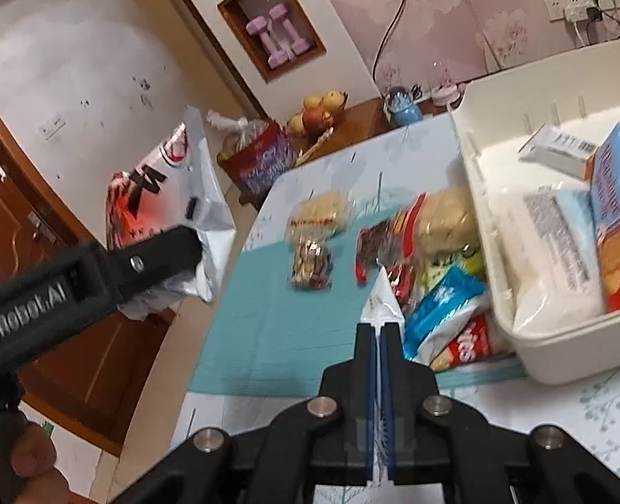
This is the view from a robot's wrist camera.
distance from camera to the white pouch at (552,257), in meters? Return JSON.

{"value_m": 0.196}

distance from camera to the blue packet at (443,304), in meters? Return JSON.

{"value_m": 0.249}

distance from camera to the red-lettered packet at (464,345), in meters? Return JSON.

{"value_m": 0.240}

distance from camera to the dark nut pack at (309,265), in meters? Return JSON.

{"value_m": 0.396}

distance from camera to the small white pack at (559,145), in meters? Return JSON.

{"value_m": 0.292}

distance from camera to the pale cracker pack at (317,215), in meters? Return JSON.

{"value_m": 0.443}

